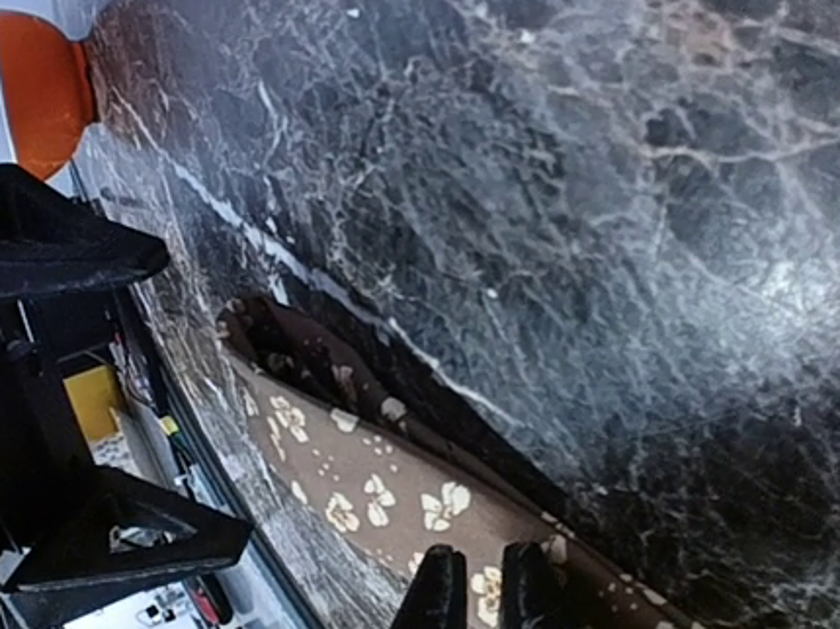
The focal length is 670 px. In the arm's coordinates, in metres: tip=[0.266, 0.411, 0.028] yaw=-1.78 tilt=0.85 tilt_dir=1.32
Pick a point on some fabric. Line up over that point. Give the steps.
Fabric: at (356, 460)
Going straight down, the gripper lands at: (540, 531)
Offset right in the image ≈ -0.034 m
Offset up in the image ≈ 0.000 m
Image right, in the arm's axes = (cos(yaw), sin(yaw)) = (cos(-1.78), sin(-1.78)) = (-0.208, -0.978)
Image up, in the arm's axes = (-sin(yaw), cos(yaw)) = (0.978, -0.208)
Move = offset right × image right + offset up × image up = -0.034 × (-0.208, -0.978) + 0.000 × (0.978, -0.208) = (0.007, 0.033) m
Goal = tip + move = (0.266, 0.411) + (0.007, 0.033) = (0.273, 0.444) m
Distance to move = √(0.007² + 0.033²) = 0.034 m
Lined up before moving (within 0.02 m)? 0.034 ≥ 0.02, so no
